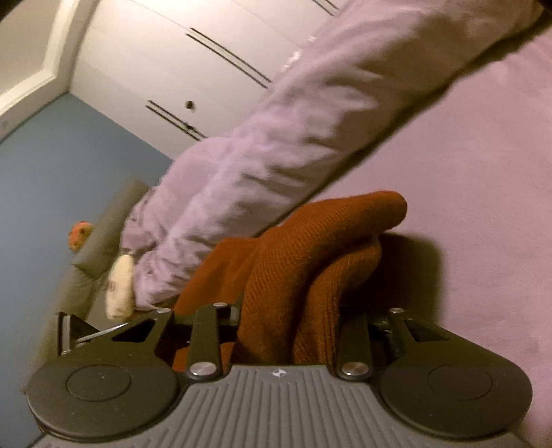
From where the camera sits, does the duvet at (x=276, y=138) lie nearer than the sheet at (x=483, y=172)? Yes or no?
no
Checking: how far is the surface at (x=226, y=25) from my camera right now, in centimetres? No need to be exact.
around 144 cm
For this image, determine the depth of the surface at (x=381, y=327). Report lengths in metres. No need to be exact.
around 0.08 m
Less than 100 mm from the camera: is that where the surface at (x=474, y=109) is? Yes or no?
no
